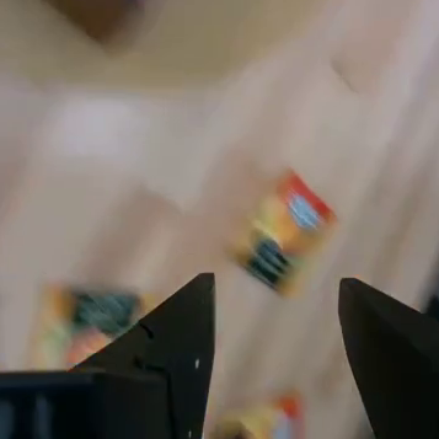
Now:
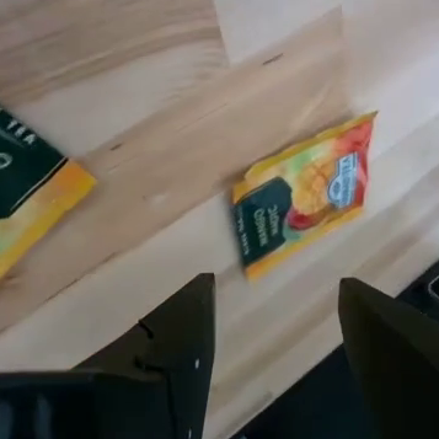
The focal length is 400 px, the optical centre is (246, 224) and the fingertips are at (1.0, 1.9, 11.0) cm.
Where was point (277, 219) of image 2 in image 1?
[276, 257]
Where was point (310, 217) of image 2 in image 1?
[298, 243]
